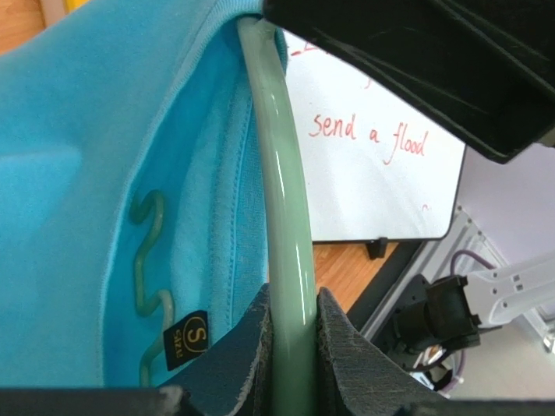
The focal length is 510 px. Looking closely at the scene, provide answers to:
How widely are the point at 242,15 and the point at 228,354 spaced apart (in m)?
0.11

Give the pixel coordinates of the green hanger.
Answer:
(277, 170)

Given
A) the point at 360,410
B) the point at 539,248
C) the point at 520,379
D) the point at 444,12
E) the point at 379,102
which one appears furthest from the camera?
the point at 539,248

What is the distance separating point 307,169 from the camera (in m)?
0.63

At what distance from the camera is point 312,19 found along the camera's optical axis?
0.12 m

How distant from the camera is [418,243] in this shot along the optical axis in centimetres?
81.7

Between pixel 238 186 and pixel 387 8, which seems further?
pixel 238 186

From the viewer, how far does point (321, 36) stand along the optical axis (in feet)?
0.42

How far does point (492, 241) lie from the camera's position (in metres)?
0.93

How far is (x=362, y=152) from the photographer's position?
2.199 ft

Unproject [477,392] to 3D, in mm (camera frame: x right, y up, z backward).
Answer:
(301, -278, -734)

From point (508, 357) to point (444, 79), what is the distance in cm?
80.1

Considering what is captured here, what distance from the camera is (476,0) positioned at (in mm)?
121

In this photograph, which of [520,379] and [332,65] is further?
[520,379]

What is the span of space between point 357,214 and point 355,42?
567 millimetres

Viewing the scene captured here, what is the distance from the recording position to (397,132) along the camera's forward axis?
0.70 metres

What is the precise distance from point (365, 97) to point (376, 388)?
0.61 meters

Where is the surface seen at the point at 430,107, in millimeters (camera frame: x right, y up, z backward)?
(42, 28, -139)
